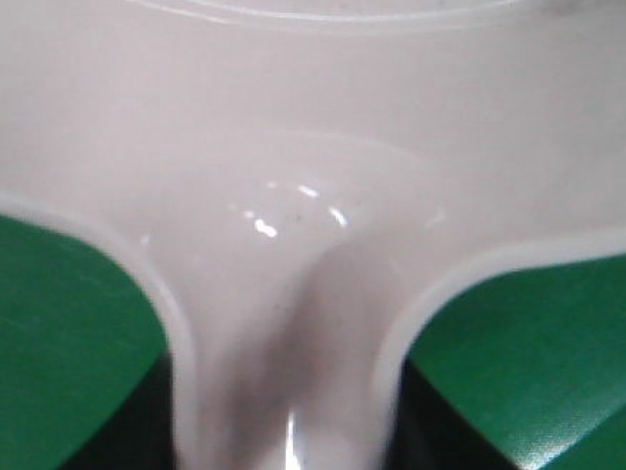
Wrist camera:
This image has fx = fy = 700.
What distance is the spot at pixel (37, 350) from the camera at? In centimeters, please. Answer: 20.8cm
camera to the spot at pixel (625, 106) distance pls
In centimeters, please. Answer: 11.2cm
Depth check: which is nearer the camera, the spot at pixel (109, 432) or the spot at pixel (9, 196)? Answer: the spot at pixel (109, 432)
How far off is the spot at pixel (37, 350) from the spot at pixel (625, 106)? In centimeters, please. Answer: 17.1cm
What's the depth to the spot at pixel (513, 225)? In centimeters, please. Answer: 12.0cm
